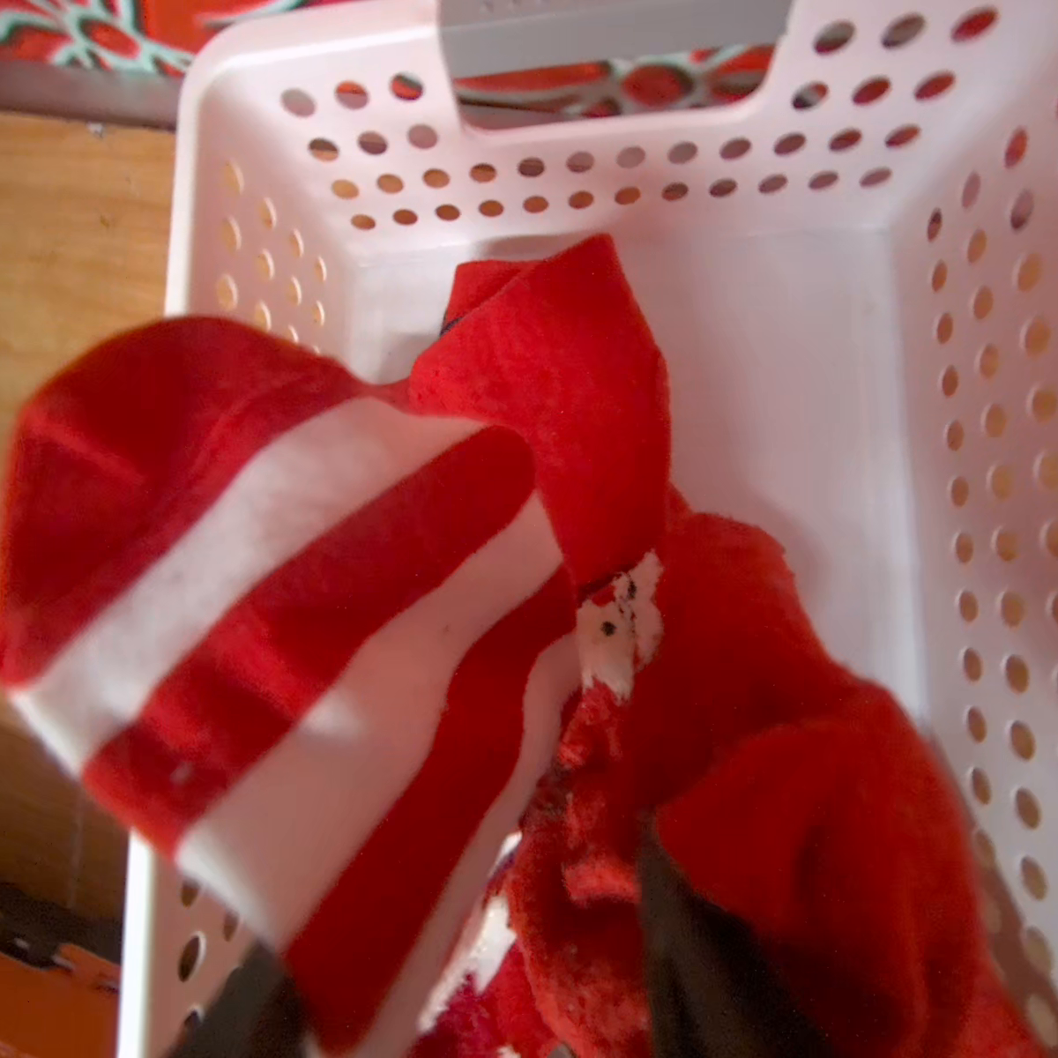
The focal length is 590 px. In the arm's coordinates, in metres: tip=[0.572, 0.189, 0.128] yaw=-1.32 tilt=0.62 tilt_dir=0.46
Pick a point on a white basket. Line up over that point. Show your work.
White basket: pixel (954, 424)
Going straight down, the gripper lands at: (553, 725)
Gap right in the picture ~ 0.117 m
Gap up in the picture ~ 0.085 m
Picture right, in the arm's axes = (cos(yaw), sin(yaw)) = (cos(-1.32), sin(-1.32)) = (0.248, -0.969)
Picture up, in the arm's axes = (-sin(yaw), cos(yaw)) = (0.969, 0.248)
Move = gap right * picture right + gap up * picture up = 0.117 * (0.248, -0.969) + 0.085 * (0.969, 0.248) = (0.111, -0.092) m
Target = tip + move = (0.572, 0.189) + (0.111, -0.092) = (0.683, 0.097) m
Length of the move = sqrt(0.111**2 + (-0.092)**2) = 0.144 m
Lined up to begin with (within 0.02 m)? 0.144 >= 0.02, so no
